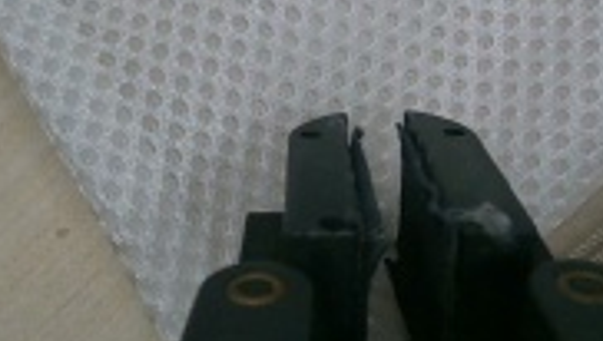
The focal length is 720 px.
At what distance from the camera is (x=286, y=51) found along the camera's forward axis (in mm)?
110

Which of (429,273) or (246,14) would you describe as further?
(246,14)

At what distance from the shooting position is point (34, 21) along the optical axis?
0.106 m

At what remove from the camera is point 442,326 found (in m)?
0.078

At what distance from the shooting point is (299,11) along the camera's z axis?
0.113 meters

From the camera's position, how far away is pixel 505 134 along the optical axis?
4.23 inches

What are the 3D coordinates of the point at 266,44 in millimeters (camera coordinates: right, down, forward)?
(-5, -20, 111)

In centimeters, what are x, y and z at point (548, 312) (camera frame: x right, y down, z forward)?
(2.2, 1.3, 6.5)

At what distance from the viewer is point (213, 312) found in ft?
0.218

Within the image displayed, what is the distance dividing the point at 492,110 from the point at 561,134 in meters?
0.011

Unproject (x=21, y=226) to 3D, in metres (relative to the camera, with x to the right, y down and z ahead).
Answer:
(-0.044, 0.009, 0.115)

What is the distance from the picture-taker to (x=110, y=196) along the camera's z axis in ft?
0.326

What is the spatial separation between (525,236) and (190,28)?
0.062 metres

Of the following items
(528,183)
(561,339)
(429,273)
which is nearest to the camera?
(561,339)

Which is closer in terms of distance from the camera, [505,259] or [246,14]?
[505,259]

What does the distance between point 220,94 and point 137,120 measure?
13mm

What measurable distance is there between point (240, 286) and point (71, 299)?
0.174ft

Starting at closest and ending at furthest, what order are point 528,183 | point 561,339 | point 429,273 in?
point 561,339 < point 429,273 < point 528,183

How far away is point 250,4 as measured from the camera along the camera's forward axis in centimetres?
11.3

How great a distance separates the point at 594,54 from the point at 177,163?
0.220 feet

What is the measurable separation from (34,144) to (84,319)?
2.9 centimetres

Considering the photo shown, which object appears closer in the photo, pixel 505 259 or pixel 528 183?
pixel 505 259

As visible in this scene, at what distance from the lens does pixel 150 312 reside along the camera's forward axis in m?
0.099
